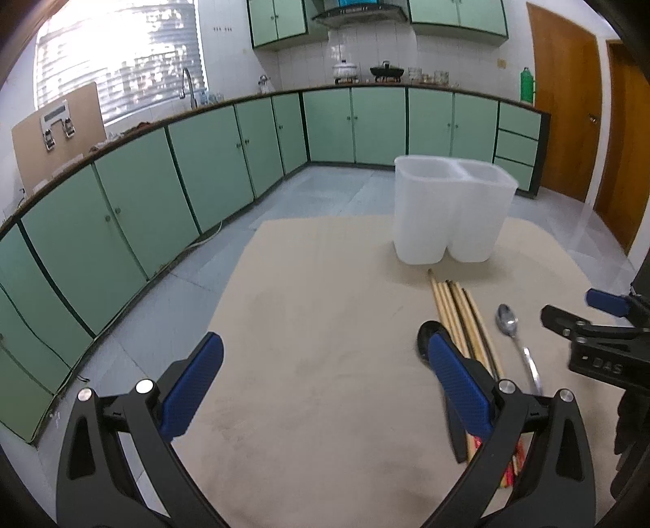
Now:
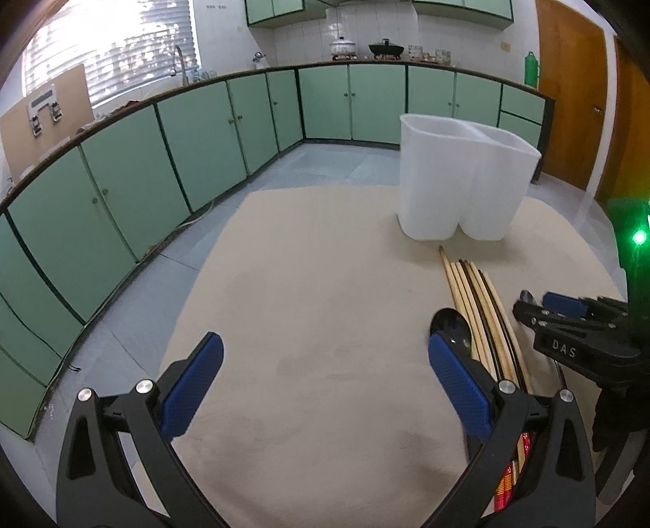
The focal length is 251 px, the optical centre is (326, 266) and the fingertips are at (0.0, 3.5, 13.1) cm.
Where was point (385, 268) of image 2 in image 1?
[381, 289]
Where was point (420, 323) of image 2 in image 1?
[410, 334]
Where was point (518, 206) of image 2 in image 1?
[499, 231]
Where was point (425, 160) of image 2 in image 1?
[413, 199]
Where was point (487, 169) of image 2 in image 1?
[469, 203]
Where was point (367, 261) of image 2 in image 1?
[365, 283]
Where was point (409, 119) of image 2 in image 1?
[401, 161]
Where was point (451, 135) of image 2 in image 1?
[435, 176]
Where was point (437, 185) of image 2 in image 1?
[424, 219]
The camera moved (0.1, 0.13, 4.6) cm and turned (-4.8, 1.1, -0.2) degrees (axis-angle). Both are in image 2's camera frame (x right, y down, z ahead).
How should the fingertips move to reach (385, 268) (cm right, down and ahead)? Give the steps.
Match in image 1: (381, 289)
Lens distortion: small
Corrected for the turn = (381, 289) rotated by (4.8, -1.1, 0.2) degrees = (376, 268)
Parallax in x = 376 - 385 = -9 px, too small to triangulate
Depth ≈ 23.0 cm
Right of the camera = (x - centre x) * depth / focal length = (385 - 326) * 23.0 / 251 = 5.4 cm
Down from the camera = (y - centre y) * depth / focal length = (268 - 266) * 23.0 / 251 = 0.2 cm
Offset = (right, down, depth) - fingertips = (5.4, 0.2, 23.0) - (0.0, 3.5, 13.1) = (5.4, -3.3, 9.9) cm
Between the fingers? no
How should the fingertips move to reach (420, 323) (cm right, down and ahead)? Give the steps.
Match in image 1: (410, 334)
Lens distortion: small
Corrected for the turn = (410, 334) rotated by (4.8, -1.1, 0.2) degrees = (403, 312)
Parallax in x = 403 - 420 = -17 px
Pixels from centre = 403 - 326 = 77 px
Depth = (focal length * move right - pixels from centre * move ahead) / parallax = (251 * 0.1 - 77 * 4.6) / (-17) = (25.1 - 354.2) / (-17) = -329.1 / (-17) = 19.4 cm
Right of the camera ≈ 7.8 cm
Down from the camera ≈ 4.7 cm
Offset = (right, down, depth) - fingertips = (7.8, 4.7, 19.4) - (0.0, 3.5, 13.1) = (7.8, 1.2, 6.3) cm
Between the fingers? no
